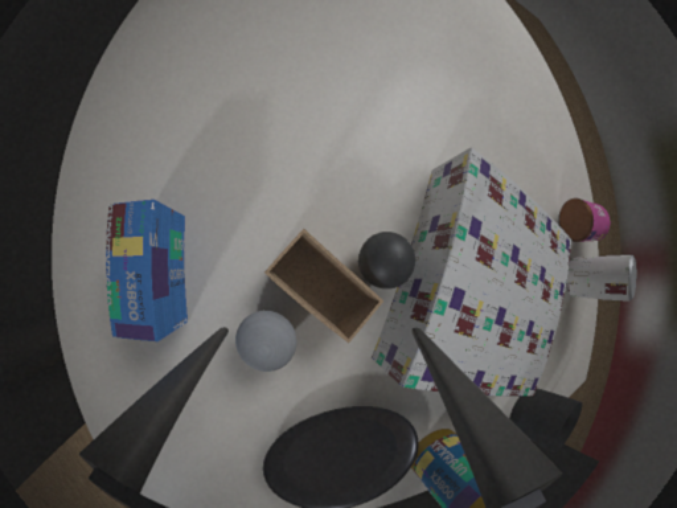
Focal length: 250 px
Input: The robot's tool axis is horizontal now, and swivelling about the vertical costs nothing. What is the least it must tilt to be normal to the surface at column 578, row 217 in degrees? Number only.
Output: 0
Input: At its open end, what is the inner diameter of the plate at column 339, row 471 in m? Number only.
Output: 0.153
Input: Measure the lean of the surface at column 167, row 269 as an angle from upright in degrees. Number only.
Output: 0
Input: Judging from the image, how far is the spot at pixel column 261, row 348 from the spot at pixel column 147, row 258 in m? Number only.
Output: 0.086
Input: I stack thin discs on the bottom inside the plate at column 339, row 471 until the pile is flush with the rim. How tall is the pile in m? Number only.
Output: 0.011
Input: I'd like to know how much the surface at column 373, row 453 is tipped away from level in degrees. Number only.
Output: 0
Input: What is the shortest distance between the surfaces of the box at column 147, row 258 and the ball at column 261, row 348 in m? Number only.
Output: 0.043
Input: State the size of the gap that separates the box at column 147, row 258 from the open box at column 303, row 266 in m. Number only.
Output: 0.066
